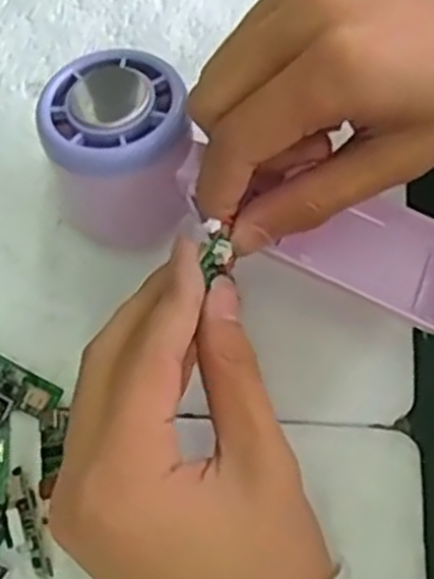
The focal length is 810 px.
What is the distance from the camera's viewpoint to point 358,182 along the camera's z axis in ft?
0.869

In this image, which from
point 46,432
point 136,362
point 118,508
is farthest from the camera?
point 46,432

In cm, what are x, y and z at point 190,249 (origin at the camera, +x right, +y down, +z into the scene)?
(-0.9, -1.3, 26.8)

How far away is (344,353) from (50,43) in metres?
0.188

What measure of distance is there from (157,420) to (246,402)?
0.033 metres

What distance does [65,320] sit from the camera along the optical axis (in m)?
0.322

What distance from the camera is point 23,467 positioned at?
30.0 cm

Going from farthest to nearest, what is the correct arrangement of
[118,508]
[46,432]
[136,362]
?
[46,432] > [136,362] > [118,508]

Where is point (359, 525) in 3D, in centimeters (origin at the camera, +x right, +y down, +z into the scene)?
(5.3, 8.8, 31.5)

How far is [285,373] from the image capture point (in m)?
0.326

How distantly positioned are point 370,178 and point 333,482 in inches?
4.79

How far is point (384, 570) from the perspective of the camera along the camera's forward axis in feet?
1.021

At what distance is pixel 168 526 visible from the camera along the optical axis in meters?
0.225

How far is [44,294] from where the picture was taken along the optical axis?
32.5 centimetres

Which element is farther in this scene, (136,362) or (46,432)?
(46,432)

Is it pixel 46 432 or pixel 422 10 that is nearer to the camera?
pixel 422 10

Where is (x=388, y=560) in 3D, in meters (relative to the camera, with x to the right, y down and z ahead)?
(0.063, 0.099, 0.312)

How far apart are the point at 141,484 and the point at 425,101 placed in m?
0.139

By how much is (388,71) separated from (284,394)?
0.464ft

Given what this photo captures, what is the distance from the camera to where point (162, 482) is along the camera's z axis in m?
0.229

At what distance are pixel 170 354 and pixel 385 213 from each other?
11.2 centimetres

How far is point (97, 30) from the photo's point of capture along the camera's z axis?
35.9cm
